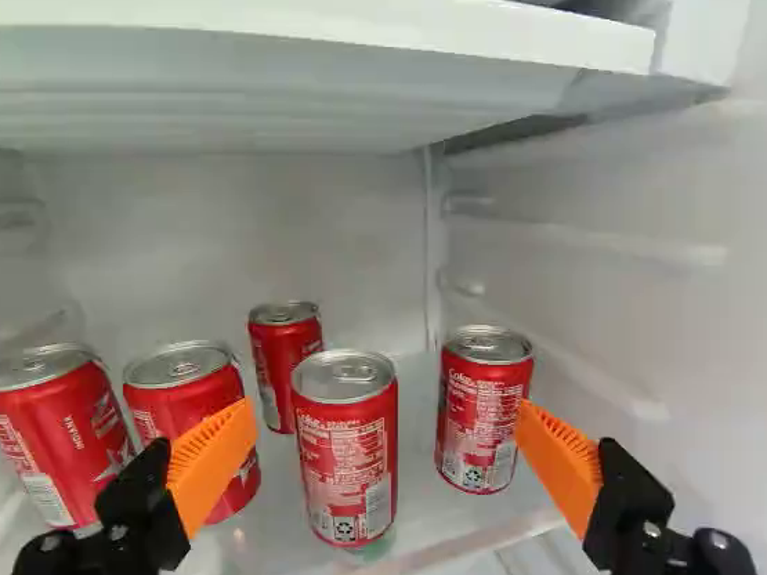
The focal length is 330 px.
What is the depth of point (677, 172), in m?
0.16
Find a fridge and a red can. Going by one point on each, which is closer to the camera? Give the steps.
Fridge: at (424, 162), depth: about 36.1 cm
Red can: at (485, 360), depth: about 19.0 cm
Depths: 19.0 < 36.1
Closer to the camera: red can
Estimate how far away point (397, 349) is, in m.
0.43
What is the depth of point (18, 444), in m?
0.17
